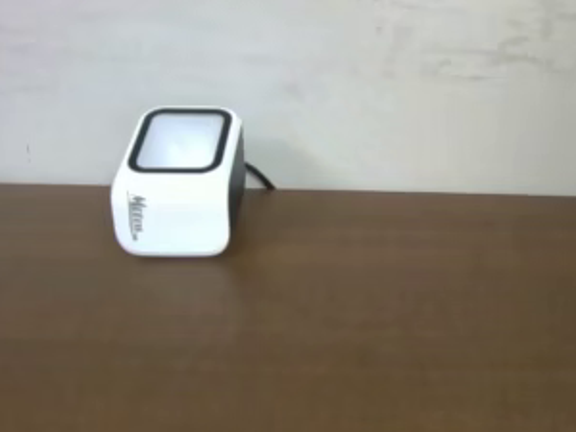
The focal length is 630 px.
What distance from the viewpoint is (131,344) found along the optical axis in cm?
41.5

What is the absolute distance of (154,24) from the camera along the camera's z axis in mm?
599

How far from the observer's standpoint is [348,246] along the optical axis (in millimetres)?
522

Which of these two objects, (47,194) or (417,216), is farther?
(47,194)

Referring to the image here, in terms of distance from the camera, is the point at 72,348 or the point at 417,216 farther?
the point at 417,216

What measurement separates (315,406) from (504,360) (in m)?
0.123

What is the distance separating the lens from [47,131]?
0.663m

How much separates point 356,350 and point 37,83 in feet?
1.396

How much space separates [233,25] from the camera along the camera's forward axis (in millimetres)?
587

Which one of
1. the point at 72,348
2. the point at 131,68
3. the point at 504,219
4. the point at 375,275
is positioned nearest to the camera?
the point at 72,348

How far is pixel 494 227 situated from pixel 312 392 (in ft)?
0.872

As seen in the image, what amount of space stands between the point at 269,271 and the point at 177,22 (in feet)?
0.832

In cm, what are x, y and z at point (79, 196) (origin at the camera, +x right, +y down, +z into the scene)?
(-19.4, -1.7, 64.0)

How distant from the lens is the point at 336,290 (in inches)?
18.05

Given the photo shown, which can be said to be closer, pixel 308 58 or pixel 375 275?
pixel 375 275

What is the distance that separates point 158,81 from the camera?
622mm

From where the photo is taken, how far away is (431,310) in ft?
1.399

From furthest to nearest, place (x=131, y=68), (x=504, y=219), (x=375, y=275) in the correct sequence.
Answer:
(x=131, y=68)
(x=504, y=219)
(x=375, y=275)

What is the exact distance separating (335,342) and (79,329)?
168mm

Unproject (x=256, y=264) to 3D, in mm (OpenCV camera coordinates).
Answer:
(-23, 38, 502)

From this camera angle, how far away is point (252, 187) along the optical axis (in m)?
0.647

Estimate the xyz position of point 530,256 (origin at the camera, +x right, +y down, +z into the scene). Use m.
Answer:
(0.199, 0.032, 0.488)

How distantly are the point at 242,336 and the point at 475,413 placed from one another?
15.9 cm
